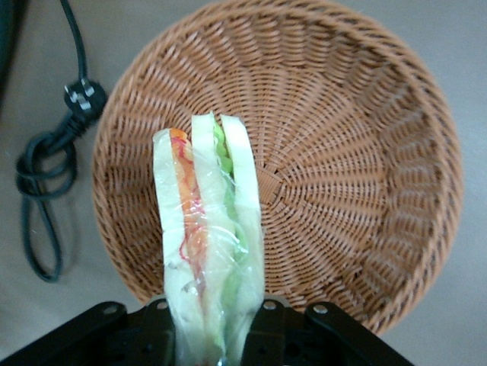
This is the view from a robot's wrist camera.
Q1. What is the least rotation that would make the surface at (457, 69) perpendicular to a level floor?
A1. about 90 deg

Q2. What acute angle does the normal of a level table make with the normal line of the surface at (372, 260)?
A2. about 58 deg

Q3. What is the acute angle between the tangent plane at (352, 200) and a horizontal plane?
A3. about 4 deg

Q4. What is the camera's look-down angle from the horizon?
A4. about 78 deg

